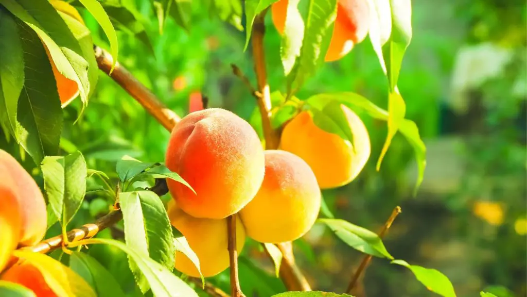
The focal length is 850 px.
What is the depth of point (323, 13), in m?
0.61
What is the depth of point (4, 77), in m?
0.51
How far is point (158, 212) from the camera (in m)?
0.52
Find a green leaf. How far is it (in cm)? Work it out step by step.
Position in the image: (38, 100)
Opposite edges: (27, 26), (39, 164)
Size in the image = √((39 - 27)² + (164 - 26)²) = 139 px
Physical size ≈ 8.9 cm
Distance from the camera = focal length × physical size / size in the image = 850 × 8.9 / 139 = 54.4 cm
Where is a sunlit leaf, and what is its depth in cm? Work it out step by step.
Position in the image: (146, 230)
Opposite edges: (138, 191), (146, 289)
Size in the image = √((146 - 138)² + (289 - 191)²) = 98 px
Physical size ≈ 6.0 cm
Distance from the camera = focal length × physical size / size in the image = 850 × 6.0 / 98 = 52.0 cm
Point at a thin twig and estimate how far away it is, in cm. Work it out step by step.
Position in the image: (91, 226)
Opposite edges: (24, 249), (167, 187)
Size in the image = √((167 - 24)² + (249 - 187)²) = 156 px
Physical size ≈ 9.7 cm
Distance from the camera = focal length × physical size / size in the image = 850 × 9.7 / 156 = 52.9 cm
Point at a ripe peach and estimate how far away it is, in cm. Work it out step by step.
Position in the image: (215, 163)
Opposite edges: (214, 108), (216, 218)
Size in the image = √((216 - 214)² + (218 - 108)²) = 110 px
Physical size ≈ 7.6 cm
Distance from the camera = focal length × physical size / size in the image = 850 × 7.6 / 110 = 58.7 cm
